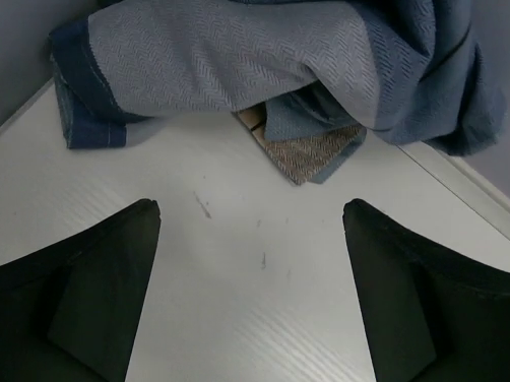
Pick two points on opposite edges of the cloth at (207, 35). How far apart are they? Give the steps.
Real size ≈ 24.0 cm
Endpoints: (51, 35), (473, 35)
Size in pixels = 473 - 51 = 422 px
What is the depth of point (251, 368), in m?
0.246
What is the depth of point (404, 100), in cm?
20.3
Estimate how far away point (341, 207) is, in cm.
28.5
